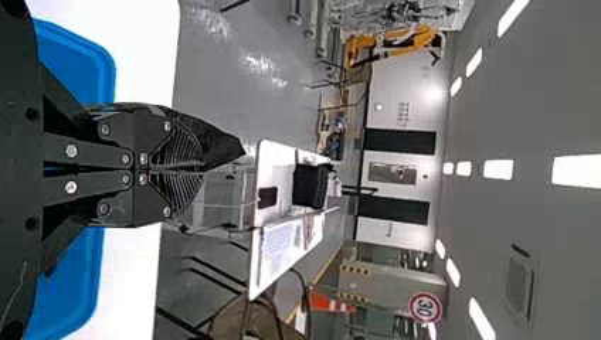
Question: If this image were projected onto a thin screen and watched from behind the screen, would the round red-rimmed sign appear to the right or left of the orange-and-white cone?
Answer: Left

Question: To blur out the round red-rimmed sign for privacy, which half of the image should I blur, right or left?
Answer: Right

